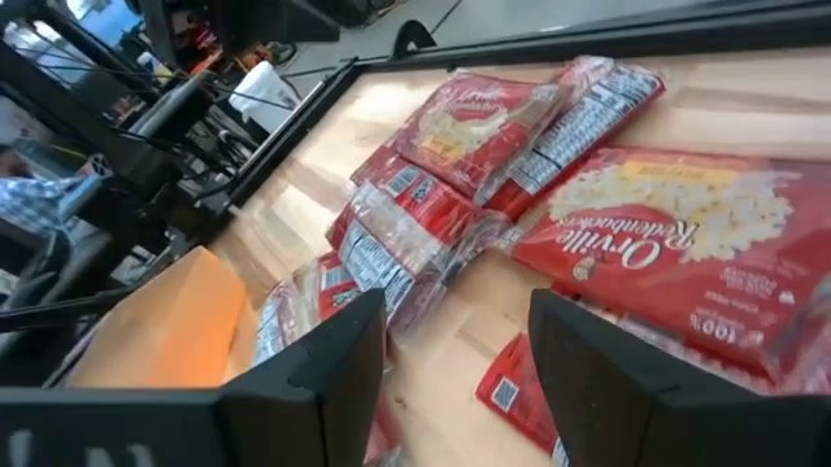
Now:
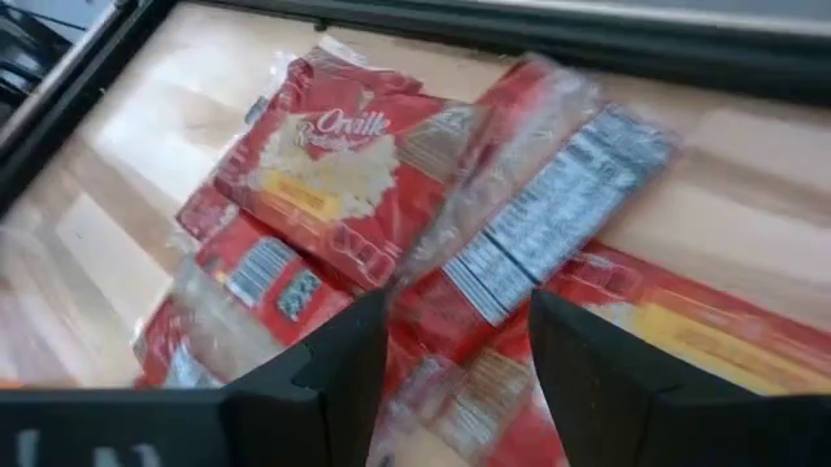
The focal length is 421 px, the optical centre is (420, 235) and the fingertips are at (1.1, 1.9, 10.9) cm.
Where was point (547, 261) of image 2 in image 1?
[567, 154]
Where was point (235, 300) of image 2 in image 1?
[387, 194]
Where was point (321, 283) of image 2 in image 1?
[437, 181]
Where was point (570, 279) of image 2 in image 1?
[584, 162]
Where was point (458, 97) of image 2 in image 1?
[542, 82]
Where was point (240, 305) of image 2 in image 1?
[390, 196]
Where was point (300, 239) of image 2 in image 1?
[431, 167]
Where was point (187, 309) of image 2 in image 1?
[357, 207]
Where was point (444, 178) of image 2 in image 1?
[531, 126]
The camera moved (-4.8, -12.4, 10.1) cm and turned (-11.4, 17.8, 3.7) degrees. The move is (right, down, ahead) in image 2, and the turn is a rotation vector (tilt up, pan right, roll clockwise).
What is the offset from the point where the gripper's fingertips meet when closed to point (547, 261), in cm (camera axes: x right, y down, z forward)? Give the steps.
In image 1: (567, 154)
Lens distortion: small
Corrected for the turn = (567, 154) rotated by (11.4, -17.8, -3.7) degrees = (427, 64)
Parallax in y = 64 - 261 = -197 px
Pixels from centre = 64 - 235 = -171 px
Depth = (focal length * move down - pixels from centre * move ahead) / parallax = (421 * (-12.4) - (-171) * 10.1) / (-197) = (-5220.4 - (-1727.1)) / (-197) = -3493.3 / (-197) = 17.7 cm
Right of the camera = (x - centre x) * depth / focal length = (547 - 420) * 17.7 / 421 = 5.3 cm
Down from the camera = (y - centre y) * depth / focal length = (261 - 235) * 17.7 / 421 = 1.1 cm
From the fingertips = (right, down, depth) - fingertips = (5.3, 1.1, 17.7) - (1.1, 1.9, 10.9) = (4.2, -0.8, 6.8) cm
Is that point where the fingertips would close? no
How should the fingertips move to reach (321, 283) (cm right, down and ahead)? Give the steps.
In image 1: (437, 181)
Lens distortion: small
Corrected for the turn = (437, 181) rotated by (11.4, -17.8, -3.7) degrees = (294, 91)
Parallax in y = 91 - 283 = -192 px
Pixels from centre = 91 - 235 = -144 px
Depth = (focal length * move down - pixels from centre * move ahead) / parallax = (421 * (-12.4) - (-144) * 10.1) / (-192) = (-5220.4 - (-1454.4)) / (-192) = -3766 / (-192) = 19.6 cm
Right of the camera = (x - centre x) * depth / focal length = (321 - 420) * 19.6 / 421 = -4.6 cm
Down from the camera = (y - centre y) * depth / focal length = (283 - 235) * 19.6 / 421 = 2.2 cm
From the fingertips = (right, down, depth) - fingertips = (-4.6, 2.2, 19.6) - (1.1, 1.9, 10.9) = (-5.7, 0.3, 8.7) cm
Is that point where the fingertips would close? no
